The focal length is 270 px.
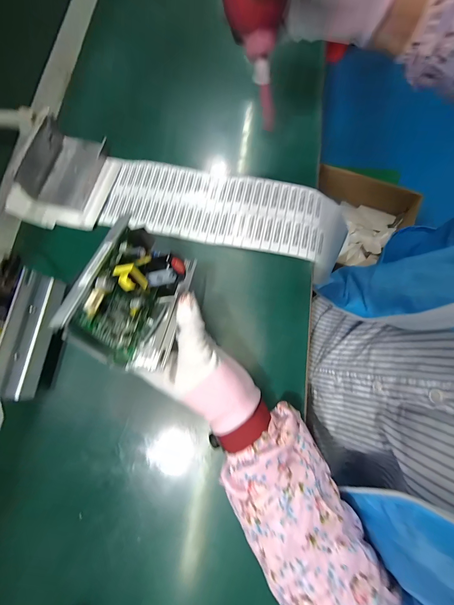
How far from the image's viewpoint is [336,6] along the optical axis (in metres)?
0.244

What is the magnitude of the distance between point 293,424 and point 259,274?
17.9 centimetres

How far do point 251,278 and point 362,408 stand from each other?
201 millimetres

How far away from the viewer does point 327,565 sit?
0.207 metres

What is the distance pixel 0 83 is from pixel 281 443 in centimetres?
188.4

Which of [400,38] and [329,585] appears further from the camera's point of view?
[400,38]

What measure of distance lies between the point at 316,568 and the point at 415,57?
46.1 centimetres

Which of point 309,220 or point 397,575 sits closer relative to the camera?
point 397,575

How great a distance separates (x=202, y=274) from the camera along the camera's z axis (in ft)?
1.121

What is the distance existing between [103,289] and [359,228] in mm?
1010

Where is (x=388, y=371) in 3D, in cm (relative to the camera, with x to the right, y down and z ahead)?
(16.1, 6.9, 26.5)

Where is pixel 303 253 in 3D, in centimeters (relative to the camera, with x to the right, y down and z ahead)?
(9.6, -6.2, 34.2)

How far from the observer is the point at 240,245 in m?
0.351

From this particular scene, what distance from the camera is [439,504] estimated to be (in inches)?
6.74

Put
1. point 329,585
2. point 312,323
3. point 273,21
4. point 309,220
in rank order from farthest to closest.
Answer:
point 312,323 → point 309,220 → point 273,21 → point 329,585

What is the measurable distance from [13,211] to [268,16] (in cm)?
37.7

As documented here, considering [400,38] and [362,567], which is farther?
[400,38]

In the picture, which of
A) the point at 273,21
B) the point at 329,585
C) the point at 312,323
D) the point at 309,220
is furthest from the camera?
the point at 312,323

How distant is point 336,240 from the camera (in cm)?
36.7

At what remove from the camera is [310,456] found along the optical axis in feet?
0.806

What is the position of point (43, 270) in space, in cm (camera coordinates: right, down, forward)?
(-23.5, -4.1, 35.6)

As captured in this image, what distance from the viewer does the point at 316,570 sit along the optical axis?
0.205m

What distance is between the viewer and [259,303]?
339 mm
